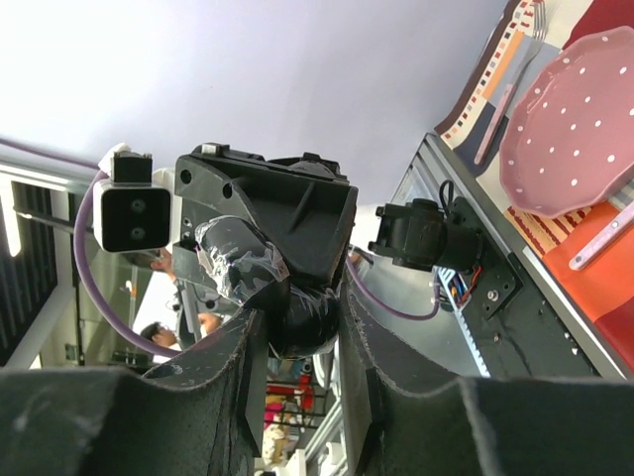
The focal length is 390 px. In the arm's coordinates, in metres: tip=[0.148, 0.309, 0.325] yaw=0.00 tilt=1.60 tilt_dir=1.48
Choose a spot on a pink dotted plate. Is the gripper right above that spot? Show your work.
Pink dotted plate: pixel (567, 148)
Where the gripper would land: (307, 293)
Offset right in the picture ≈ 0.001 m
Offset up in the picture ≈ 0.275 m
Picture right, in the arm's axes = (cos(yaw), sin(yaw)) = (cos(0.00), sin(0.00)) = (1.000, 0.000)
Picture up, in the arm's axes = (-sin(yaw), cos(yaw)) = (0.000, 1.000)
Move = offset right × picture right + offset up × picture up = 0.001 × (1.000, 0.000) + 0.275 × (0.000, 1.000) = (0.001, 0.275) m
Goal = tip + move = (0.148, 0.309) + (0.001, 0.275) = (0.149, 0.584) m
Length of the move = √(0.001² + 0.275²) = 0.275 m
Lined up (within 0.02 m)? 0.275 ≥ 0.02, so no
